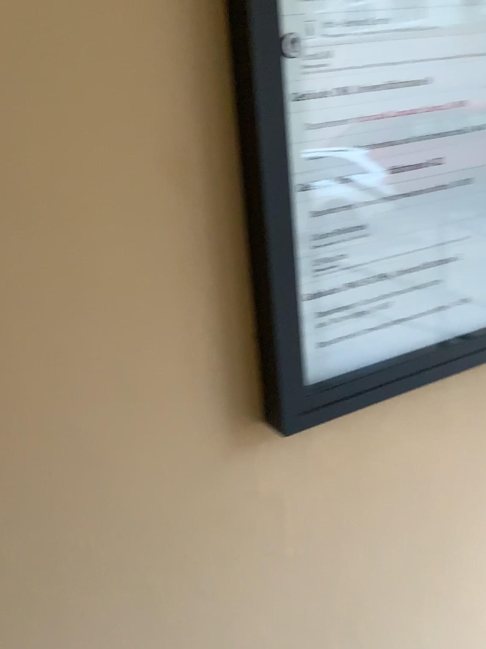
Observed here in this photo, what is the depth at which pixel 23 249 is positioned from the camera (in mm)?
844

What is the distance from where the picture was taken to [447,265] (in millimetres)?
1163

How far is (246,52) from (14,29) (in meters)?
0.29

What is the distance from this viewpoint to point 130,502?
1021 millimetres

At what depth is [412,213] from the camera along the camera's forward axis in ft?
3.64

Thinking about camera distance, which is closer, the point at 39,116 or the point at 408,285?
the point at 39,116

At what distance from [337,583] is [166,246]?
0.74 m

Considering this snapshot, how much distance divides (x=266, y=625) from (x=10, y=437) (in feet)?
1.97

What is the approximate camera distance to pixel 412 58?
102 cm

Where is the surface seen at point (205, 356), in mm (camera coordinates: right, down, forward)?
(-56, 47, 1019)

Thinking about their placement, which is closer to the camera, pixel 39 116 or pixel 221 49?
pixel 39 116

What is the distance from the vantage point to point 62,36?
0.80 metres

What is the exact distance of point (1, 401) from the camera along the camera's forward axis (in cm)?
88

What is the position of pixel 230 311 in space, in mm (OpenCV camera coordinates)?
(-18, -20, 1017)

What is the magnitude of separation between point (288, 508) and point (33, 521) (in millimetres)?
429

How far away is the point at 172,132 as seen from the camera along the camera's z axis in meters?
0.90

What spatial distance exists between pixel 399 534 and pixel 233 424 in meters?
0.49

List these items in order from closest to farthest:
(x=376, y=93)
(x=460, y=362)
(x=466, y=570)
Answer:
(x=376, y=93) < (x=460, y=362) < (x=466, y=570)

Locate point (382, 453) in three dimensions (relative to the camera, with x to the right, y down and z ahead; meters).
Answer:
(0.25, 0.23, 1.26)

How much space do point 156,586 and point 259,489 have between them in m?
0.22

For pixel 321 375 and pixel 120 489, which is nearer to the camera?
pixel 120 489

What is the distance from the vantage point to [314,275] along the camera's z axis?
105cm

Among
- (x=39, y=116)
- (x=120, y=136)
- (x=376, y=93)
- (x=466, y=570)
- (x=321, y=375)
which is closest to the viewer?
(x=39, y=116)
